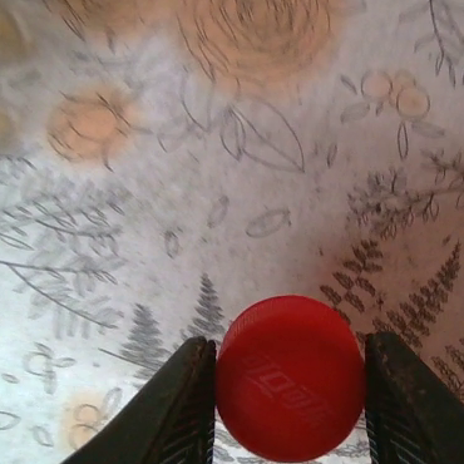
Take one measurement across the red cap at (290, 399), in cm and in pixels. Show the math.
Actual size ≈ 3.1 cm
Edges: (290, 295), (290, 462)
Apparent size = 462 - 295 = 167 px
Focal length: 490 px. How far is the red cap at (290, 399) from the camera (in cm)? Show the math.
Distance from the camera = focal length · actual size / apparent size = 490 · 3.1 / 167 = 9.1 cm
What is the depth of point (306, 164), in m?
0.130
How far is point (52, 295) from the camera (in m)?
0.131
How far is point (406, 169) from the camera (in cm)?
12.9
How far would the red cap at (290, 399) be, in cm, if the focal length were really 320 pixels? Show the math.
Distance from the camera = focal length · actual size / apparent size = 320 · 3.1 / 167 = 5.9 cm
